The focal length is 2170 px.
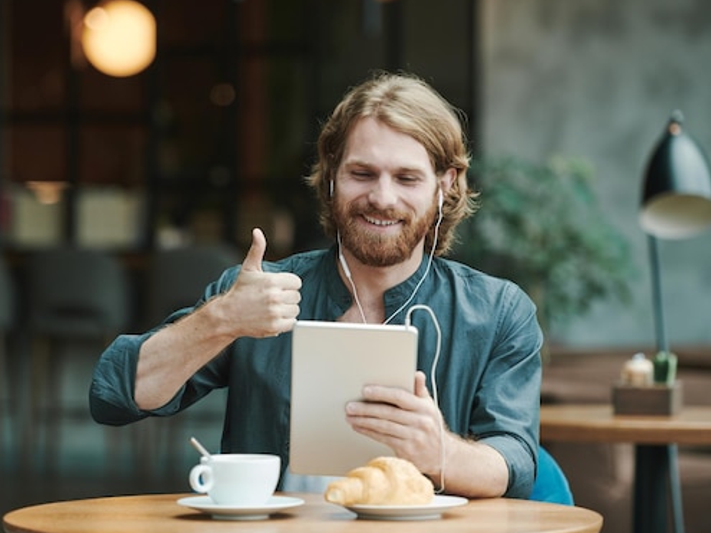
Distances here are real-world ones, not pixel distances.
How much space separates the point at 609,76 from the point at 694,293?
1.36 meters

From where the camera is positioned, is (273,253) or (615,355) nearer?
(615,355)

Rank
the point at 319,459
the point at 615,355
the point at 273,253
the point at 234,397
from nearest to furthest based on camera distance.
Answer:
the point at 319,459 < the point at 234,397 < the point at 615,355 < the point at 273,253

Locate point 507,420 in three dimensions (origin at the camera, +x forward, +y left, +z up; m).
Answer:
(3.15, -0.22, -0.22)

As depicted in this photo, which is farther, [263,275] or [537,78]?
[537,78]

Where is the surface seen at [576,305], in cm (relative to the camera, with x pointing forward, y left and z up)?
(993, -101, -18)

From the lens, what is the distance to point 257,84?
13913mm

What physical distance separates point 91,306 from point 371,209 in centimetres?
847

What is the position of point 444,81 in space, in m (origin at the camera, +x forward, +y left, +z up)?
(13.14, -0.54, 1.12)

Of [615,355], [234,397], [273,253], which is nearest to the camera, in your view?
[234,397]

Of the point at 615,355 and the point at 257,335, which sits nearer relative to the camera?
the point at 257,335

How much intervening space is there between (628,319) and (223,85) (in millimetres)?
3091

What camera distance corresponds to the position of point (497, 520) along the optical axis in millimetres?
2559

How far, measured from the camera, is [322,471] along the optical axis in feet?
9.04

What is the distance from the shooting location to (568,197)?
10425mm

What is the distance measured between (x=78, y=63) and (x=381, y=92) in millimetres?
10577

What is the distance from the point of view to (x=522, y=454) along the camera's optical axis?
308 cm

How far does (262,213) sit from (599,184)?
2242mm

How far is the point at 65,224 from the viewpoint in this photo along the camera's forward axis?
13.6 m

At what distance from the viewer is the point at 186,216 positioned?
1365cm

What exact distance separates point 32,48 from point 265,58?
1467 millimetres

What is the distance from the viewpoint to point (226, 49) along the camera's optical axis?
13746 mm

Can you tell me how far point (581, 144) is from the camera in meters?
12.6
